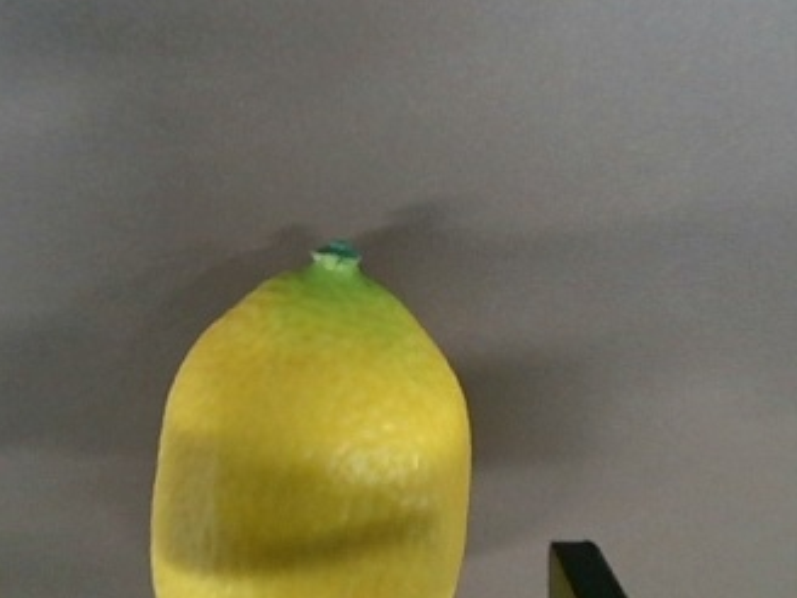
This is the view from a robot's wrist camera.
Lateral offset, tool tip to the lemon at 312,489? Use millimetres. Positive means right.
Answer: 7
